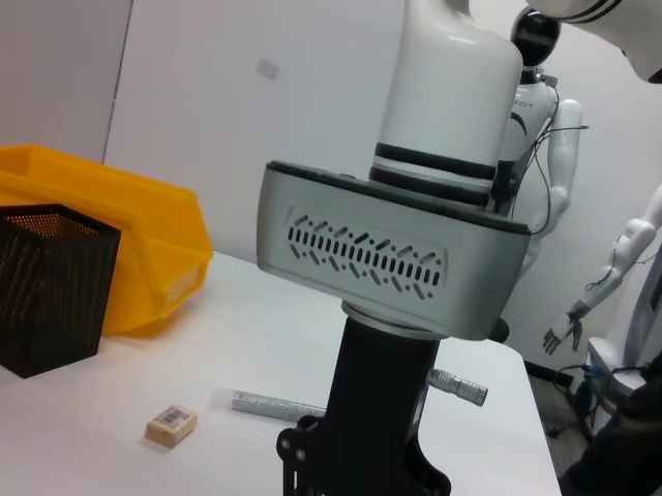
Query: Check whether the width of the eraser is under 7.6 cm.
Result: yes
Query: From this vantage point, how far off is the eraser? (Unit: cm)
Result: 43.5
